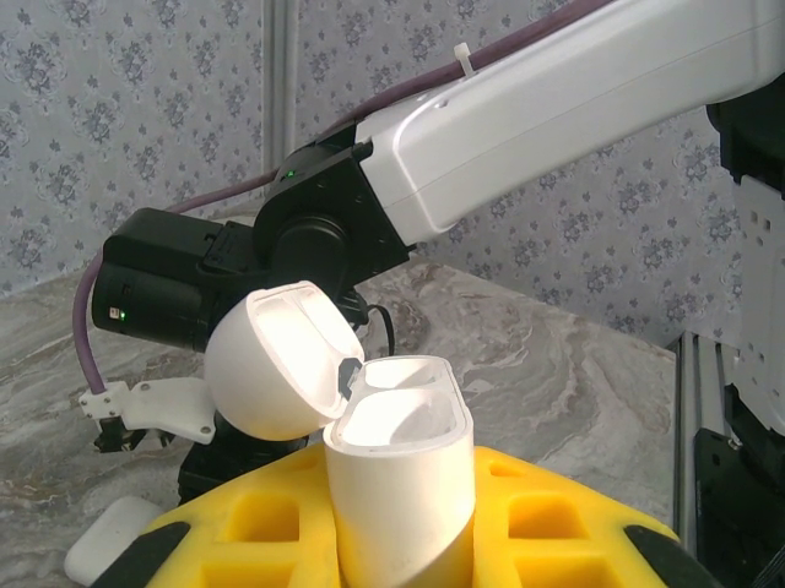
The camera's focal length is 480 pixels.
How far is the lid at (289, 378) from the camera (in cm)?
6.5
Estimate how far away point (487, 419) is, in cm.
48.9
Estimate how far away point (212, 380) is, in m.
0.066
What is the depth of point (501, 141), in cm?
21.2
